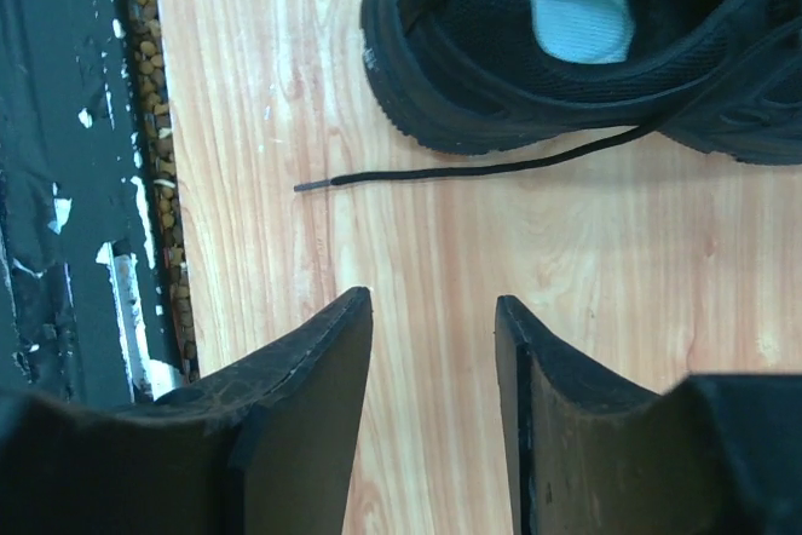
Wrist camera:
Prompt: Suppose I mirror this picture across its horizontal axis. Would the sneaker at (783, 57) then appear on the right or left?
Response: right

Prompt: Which side edge, right or left, would the sneaker at (783, 57) leave the frame through if it took the shortest horizontal path out?
Response: right

